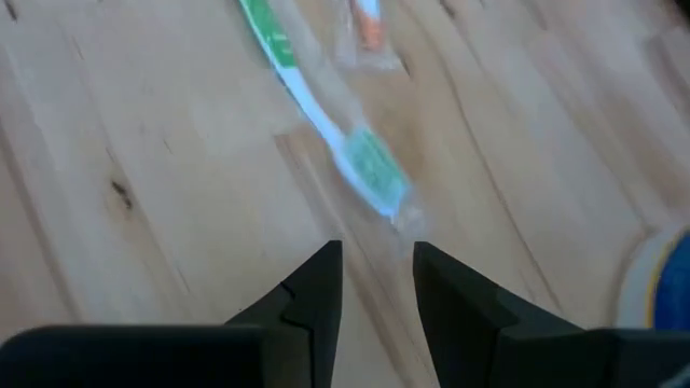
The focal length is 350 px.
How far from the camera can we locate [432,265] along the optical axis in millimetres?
87

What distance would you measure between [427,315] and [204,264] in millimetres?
71

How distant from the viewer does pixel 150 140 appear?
11.8 cm

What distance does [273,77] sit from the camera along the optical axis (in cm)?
13.3

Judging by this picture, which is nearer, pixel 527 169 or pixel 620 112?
pixel 527 169

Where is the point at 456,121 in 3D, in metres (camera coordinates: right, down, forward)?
(0.047, -0.031, 0.147)

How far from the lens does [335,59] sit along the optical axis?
0.141 m

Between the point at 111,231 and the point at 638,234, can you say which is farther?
the point at 638,234

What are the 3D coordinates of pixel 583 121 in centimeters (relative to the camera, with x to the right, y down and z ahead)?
(11.2, -3.5, 16.3)

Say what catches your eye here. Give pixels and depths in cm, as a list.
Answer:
- green-white wrapped toothbrush (325,120): 13.4 cm

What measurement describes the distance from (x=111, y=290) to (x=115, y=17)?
9.6 centimetres

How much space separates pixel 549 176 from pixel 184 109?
14.9cm

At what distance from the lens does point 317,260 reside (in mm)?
89

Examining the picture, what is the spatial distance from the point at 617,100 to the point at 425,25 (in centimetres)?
10.3

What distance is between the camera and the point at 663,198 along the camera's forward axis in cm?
16.2

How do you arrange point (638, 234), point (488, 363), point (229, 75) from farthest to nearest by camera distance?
point (638, 234) → point (229, 75) → point (488, 363)

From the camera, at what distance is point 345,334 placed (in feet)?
0.384

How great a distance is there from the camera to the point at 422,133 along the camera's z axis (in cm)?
14.2
